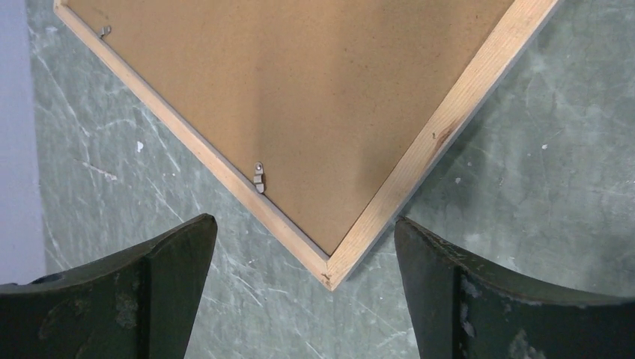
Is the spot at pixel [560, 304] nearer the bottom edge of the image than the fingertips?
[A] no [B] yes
[B] yes

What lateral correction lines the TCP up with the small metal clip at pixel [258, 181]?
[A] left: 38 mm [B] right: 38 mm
[A] left: 38 mm

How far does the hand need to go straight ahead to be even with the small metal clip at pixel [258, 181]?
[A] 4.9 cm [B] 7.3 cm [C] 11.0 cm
[B] 7.3 cm

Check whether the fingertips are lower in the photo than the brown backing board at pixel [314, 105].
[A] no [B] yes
[B] yes

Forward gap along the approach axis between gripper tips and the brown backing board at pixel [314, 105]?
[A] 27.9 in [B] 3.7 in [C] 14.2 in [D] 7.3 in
[B] 3.7 in

